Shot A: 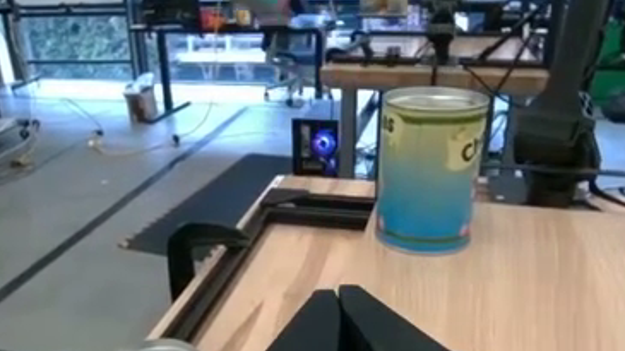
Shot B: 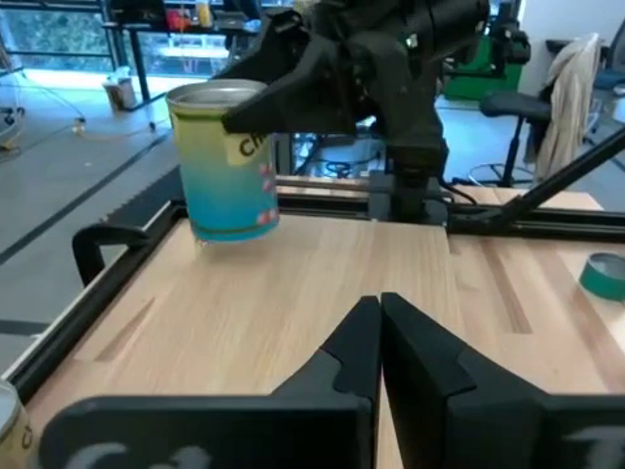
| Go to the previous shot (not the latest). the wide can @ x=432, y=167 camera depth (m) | 0.35 |
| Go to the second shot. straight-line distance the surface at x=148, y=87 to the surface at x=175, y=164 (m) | 1.76 |
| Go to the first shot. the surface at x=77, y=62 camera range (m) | 5.08 |
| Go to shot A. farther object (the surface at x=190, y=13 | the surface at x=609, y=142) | surface at x=190, y=13 |
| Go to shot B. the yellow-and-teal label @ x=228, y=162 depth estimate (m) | 0.26 |
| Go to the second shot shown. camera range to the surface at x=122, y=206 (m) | 2.51 |
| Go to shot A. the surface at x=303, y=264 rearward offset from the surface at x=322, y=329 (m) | 0.57 |
